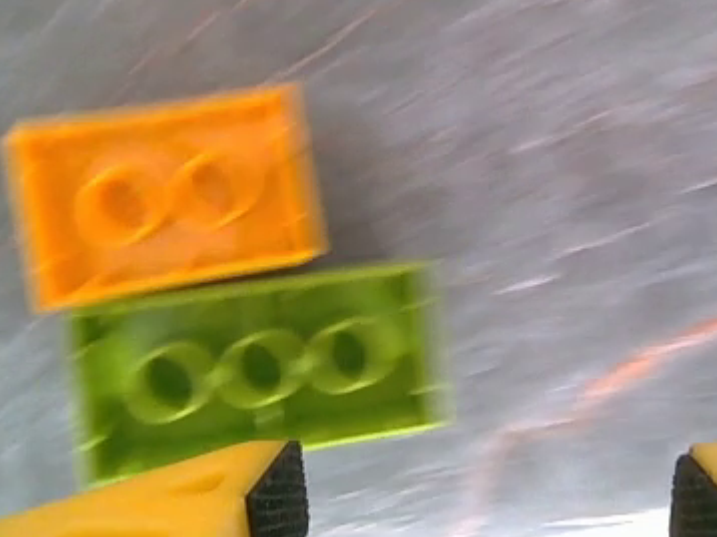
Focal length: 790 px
In pixel coordinates with the origin at the top-left and y increasing downward, which has the larger y value: the green brick at (255,369) or the orange brick at (165,197)?
the green brick

If the green brick at (255,369) were removed, would the number of items to the right of the gripper, from the camera's view, go down?
no

